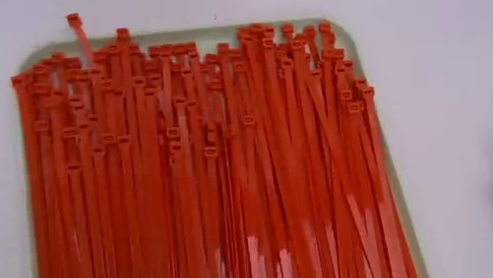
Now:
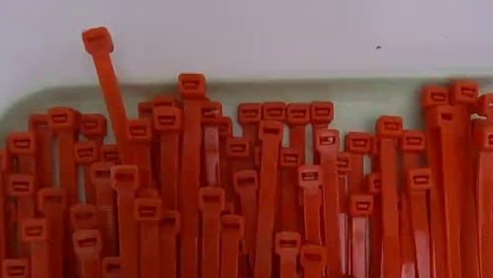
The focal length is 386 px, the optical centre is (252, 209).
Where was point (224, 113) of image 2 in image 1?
[141, 51]
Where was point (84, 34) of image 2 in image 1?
[66, 16]
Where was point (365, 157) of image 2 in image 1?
[216, 65]
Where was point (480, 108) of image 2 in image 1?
[263, 34]
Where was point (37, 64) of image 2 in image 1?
[41, 38]
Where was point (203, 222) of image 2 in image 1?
[135, 93]
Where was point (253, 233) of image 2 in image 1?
[162, 101]
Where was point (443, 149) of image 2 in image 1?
[248, 52]
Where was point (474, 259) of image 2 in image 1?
[271, 99]
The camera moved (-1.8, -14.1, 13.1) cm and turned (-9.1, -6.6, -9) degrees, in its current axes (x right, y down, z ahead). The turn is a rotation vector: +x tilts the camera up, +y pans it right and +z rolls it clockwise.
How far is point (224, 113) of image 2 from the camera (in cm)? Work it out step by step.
In image 1: (141, 51)
Lens distortion: small
With the camera's turn undone = (141, 51) rotated by (9.1, 6.6, 9) degrees = (213, -35)
Disparity in y = -35 − 113 = -148 px
Pixels from centre = -35 − 209 = -244 px
Depth = (focal length × move down − pixels from centre × move ahead) ÷ disparity = (386 × (-14.1) − (-244) × 13.1) ÷ (-148) = (-5442.6 − (-3196.4)) ÷ (-148) = -2246.2 ÷ (-148) = 15.2 cm
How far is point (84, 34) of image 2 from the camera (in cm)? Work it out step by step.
In image 1: (66, 16)
Lens distortion: small
With the camera's turn undone = (66, 16) rotated by (9.1, 6.6, 9) degrees = (141, -83)
Disparity in y = -83 − 34 = -117 px
Pixels from centre = -83 − 209 = -292 px
Depth = (focal length × move down − pixels from centre × move ahead) ÷ disparity = (386 × (-14.1) − (-292) × 13.1) ÷ (-117) = (-5442.6 − (-3825.2)) ÷ (-117) = -1617.4 ÷ (-117) = 13.8 cm
